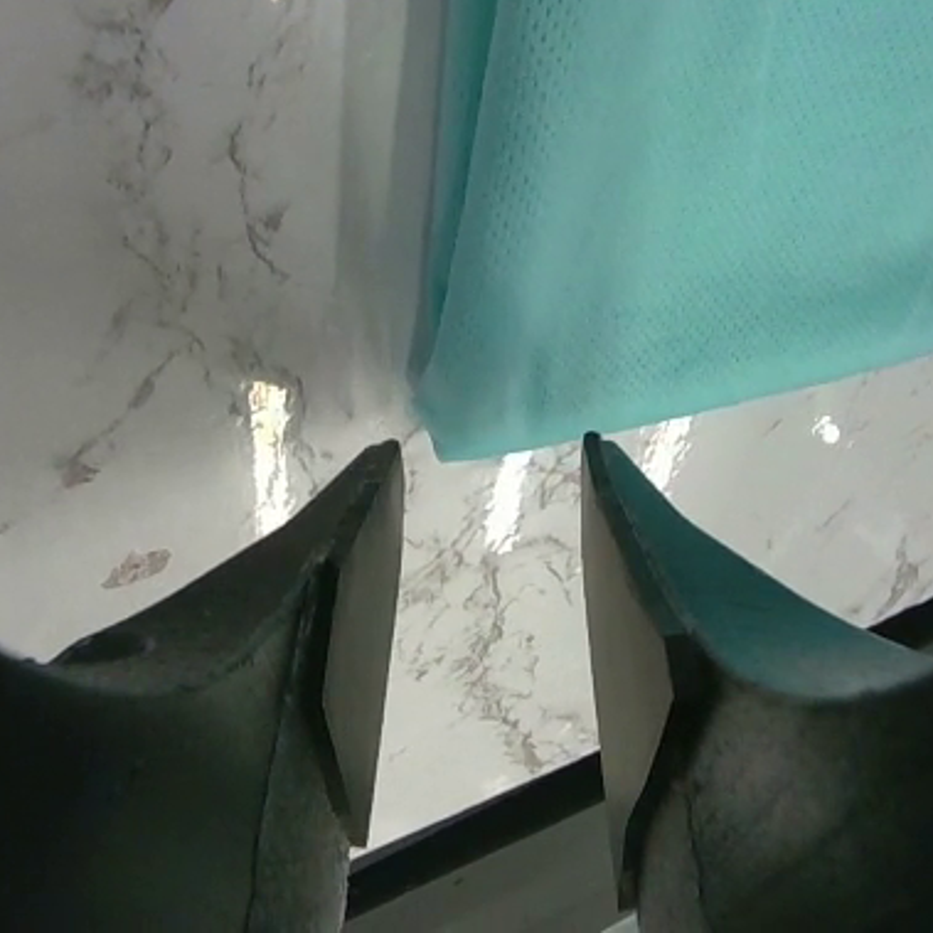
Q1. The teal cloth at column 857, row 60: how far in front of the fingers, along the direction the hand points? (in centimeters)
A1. 4.9

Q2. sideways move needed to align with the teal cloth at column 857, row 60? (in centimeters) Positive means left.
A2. -5.8

